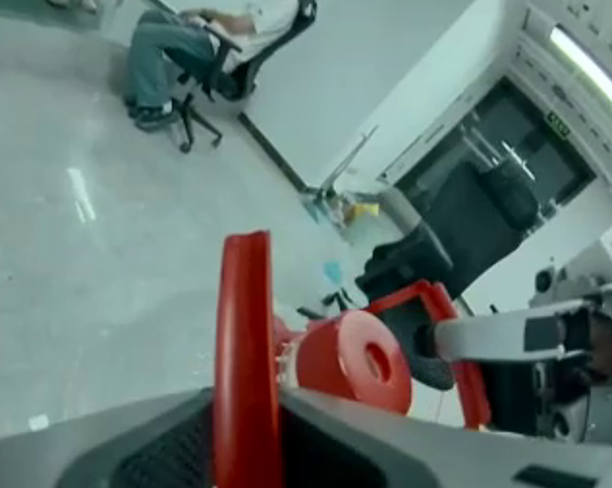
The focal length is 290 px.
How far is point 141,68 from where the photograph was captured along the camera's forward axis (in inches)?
48.56

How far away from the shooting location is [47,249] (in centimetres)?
70.0

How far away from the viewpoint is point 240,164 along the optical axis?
78.38 inches

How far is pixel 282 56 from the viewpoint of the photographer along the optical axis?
2290 millimetres

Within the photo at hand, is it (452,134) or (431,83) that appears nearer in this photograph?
(431,83)

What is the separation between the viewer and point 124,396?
2.104 ft

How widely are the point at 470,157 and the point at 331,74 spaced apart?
2871 mm

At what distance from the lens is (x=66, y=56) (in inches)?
45.79

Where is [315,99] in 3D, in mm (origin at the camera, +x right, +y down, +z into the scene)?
(108, -1160, 2224)

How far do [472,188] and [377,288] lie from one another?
584mm

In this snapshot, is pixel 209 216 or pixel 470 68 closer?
pixel 209 216

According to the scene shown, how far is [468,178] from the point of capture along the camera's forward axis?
117.6cm

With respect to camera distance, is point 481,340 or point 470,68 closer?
point 481,340

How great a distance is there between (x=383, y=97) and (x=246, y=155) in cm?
110.8

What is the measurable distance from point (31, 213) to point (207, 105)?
71.01 inches

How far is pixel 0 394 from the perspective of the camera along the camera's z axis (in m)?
0.406

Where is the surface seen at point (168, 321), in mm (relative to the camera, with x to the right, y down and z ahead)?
(-455, 266, 888)
